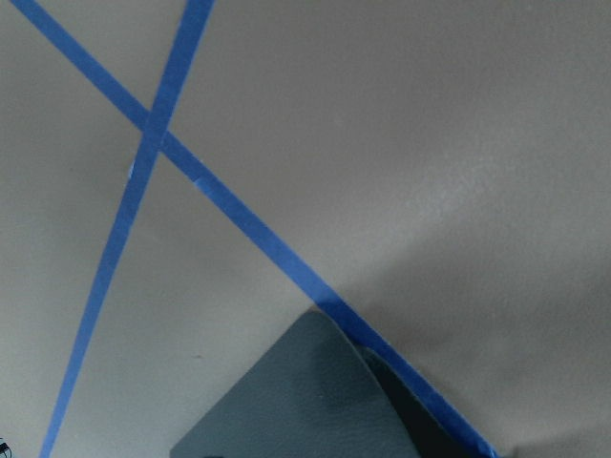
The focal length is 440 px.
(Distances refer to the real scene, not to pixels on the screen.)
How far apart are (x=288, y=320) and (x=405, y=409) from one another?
2.02 inches

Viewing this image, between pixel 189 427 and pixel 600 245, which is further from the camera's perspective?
pixel 189 427

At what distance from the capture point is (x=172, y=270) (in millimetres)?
196

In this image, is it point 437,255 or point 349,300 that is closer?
point 437,255

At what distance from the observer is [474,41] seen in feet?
0.345

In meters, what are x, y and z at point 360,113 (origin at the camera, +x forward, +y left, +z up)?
(0.126, -0.016, 0.033)

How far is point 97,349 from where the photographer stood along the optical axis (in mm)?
256

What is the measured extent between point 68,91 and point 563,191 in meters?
0.195

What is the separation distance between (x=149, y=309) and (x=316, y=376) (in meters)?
0.099

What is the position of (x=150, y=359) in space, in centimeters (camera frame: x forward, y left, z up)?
(23.0, 8.1, -6.9)

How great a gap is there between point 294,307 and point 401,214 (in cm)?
5.8

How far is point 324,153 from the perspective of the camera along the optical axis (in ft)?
0.449

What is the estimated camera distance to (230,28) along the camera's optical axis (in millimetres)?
140

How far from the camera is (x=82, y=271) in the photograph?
0.239m

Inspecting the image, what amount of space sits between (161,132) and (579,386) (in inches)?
6.36

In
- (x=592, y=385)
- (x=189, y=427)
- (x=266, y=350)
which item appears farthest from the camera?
(x=189, y=427)

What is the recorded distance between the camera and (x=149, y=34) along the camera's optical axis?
0.521 feet

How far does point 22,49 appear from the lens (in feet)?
0.661

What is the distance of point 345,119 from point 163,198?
9.0 centimetres

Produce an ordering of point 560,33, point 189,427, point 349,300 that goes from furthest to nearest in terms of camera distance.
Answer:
1. point 189,427
2. point 349,300
3. point 560,33

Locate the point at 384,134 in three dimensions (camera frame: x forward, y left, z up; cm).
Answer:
(12.5, -2.2, 2.6)

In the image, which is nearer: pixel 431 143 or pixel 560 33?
pixel 560 33

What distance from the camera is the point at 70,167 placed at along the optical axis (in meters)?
0.212
